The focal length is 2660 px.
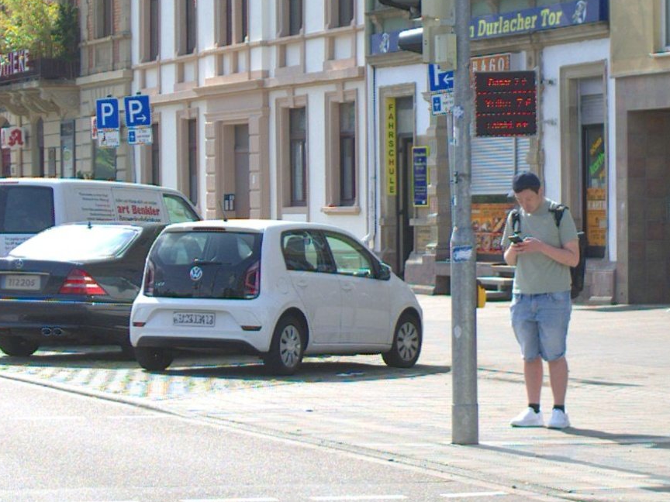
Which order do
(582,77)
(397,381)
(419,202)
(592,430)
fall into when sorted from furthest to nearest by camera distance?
(419,202), (582,77), (397,381), (592,430)

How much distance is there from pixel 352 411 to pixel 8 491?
6704mm

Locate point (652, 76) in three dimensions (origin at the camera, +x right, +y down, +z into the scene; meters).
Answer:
(4.55, -2.50, 38.42)

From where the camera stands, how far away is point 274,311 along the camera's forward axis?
25.4m

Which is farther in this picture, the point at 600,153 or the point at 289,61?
the point at 289,61

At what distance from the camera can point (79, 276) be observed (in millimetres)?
27473

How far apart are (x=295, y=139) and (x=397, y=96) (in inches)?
212

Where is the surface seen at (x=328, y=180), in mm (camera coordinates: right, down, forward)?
(-119, -1355, 51315)

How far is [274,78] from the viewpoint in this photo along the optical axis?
174 ft

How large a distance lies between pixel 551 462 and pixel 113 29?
160 ft

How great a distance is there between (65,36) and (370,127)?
1605 cm

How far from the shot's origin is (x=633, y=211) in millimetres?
39188

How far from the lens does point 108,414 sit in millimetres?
19649

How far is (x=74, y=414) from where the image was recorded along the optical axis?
1974 cm

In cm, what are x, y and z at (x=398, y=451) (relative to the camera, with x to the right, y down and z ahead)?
(39, 124, 1656)

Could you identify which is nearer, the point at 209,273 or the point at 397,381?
the point at 397,381

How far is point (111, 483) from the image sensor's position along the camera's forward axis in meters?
14.1

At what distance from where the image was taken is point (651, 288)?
128 feet

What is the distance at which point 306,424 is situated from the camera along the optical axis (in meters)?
18.6

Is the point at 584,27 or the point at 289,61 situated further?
the point at 289,61

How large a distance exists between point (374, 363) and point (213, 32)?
31.6 meters

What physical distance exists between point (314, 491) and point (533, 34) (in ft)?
93.7

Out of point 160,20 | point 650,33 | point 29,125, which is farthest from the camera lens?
point 29,125
